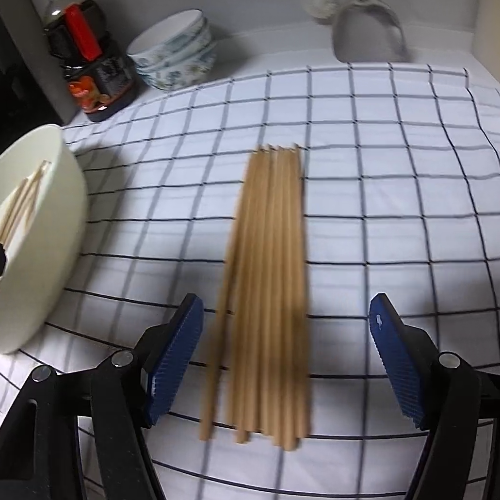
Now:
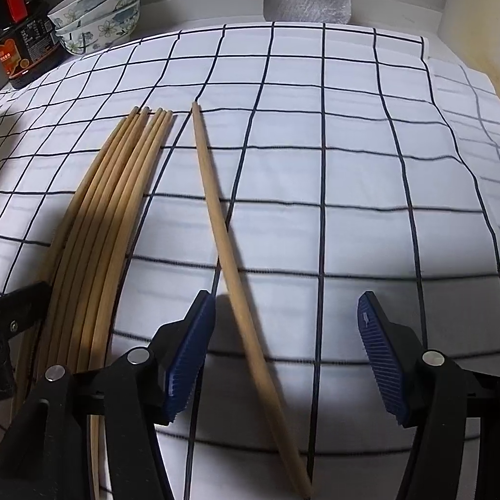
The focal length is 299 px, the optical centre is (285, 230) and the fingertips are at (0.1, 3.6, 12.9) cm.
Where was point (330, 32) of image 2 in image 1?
[396, 72]
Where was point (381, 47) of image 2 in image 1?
[436, 82]
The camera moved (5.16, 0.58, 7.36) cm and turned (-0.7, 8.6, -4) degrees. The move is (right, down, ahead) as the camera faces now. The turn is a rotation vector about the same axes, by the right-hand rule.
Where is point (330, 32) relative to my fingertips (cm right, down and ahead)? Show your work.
Match in image 1: (396, 72)
Lens distortion: too large to triangulate
Depth by eye ≈ 22.5 cm
Right of the camera ≈ 4.0 cm
Down from the camera ≈ -17.9 cm
Offset = (right, down, depth) - fingertips = (4.0, -17.9, 22.5) - (0.1, 3.6, 12.9) = (3.9, -21.5, 9.6) cm
Would the fingertips close on that exact spot? no
